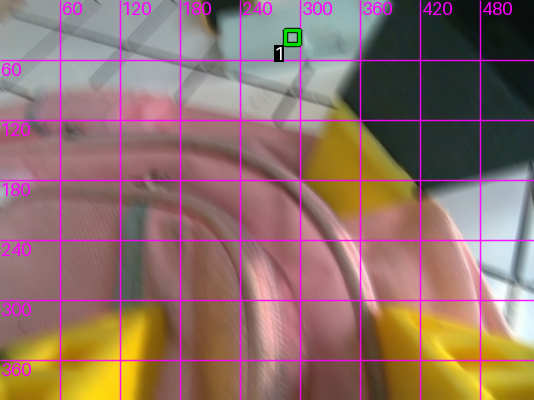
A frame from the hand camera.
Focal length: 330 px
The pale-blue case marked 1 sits 28.0 cm from the gripper's fingertips.
